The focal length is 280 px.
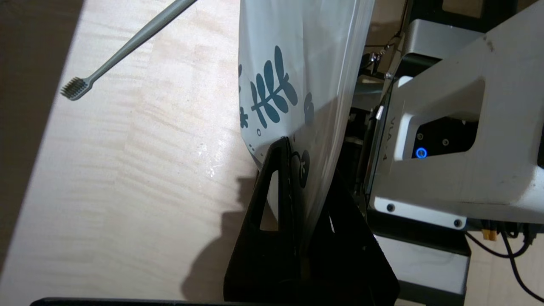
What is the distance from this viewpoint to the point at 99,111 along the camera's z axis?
0.892 ft

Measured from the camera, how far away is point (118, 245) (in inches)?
10.52

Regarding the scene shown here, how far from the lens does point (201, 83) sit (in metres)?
0.28

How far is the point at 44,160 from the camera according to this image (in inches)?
10.51

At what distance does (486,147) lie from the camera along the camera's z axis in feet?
0.63

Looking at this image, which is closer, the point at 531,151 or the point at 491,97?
the point at 531,151

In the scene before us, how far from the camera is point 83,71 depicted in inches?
10.75

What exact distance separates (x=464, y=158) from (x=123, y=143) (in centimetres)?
30.3

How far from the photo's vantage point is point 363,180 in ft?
1.43

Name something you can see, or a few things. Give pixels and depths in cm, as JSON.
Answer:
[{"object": "toothbrush", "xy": [128, 46], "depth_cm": 27.1}]

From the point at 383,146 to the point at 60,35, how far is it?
0.40m

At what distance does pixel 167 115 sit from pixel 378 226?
0.30m

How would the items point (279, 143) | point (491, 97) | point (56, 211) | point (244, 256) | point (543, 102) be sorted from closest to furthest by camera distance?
point (244, 256)
point (279, 143)
point (543, 102)
point (491, 97)
point (56, 211)

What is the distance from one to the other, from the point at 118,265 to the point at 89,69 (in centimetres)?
19.6

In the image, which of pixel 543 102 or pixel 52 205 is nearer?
pixel 543 102

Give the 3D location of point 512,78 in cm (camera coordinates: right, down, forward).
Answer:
(16.3, -5.4, 18.5)

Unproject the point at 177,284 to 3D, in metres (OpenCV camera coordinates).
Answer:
(-0.093, 0.124, 0.270)

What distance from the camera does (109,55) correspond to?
275mm
